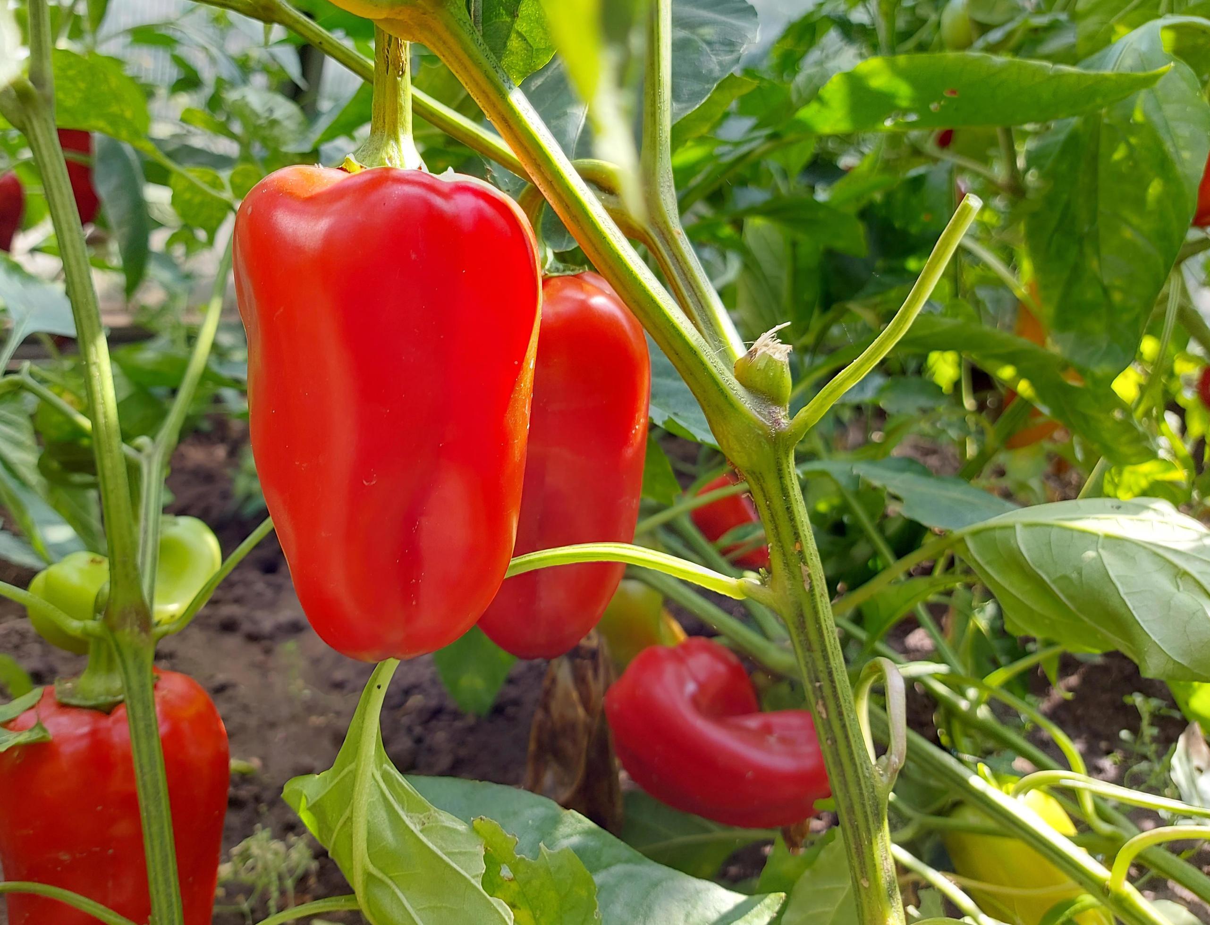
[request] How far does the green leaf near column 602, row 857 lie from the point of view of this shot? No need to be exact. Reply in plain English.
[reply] Looking through the camera, the green leaf near column 602, row 857 is about 0.38 m away.
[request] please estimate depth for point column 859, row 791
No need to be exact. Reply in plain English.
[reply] From the lens, point column 859, row 791 is about 0.31 m away.
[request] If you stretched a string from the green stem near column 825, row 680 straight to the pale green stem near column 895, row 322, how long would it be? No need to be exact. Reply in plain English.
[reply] The real-world distance between the green stem near column 825, row 680 and the pale green stem near column 895, row 322 is approximately 0.08 m.
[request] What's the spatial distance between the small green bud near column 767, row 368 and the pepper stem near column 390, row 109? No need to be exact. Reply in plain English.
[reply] The segment joining the small green bud near column 767, row 368 and the pepper stem near column 390, row 109 has a length of 0.11 m.
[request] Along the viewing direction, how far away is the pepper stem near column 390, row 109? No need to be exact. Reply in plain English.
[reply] The distance between the lens and the pepper stem near column 390, row 109 is 0.32 m.
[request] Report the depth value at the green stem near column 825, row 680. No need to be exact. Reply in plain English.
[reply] The green stem near column 825, row 680 sits 0.31 m from the camera.
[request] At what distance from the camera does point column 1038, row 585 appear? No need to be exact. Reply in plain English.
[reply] Point column 1038, row 585 lies at roughly 0.38 m from the camera.
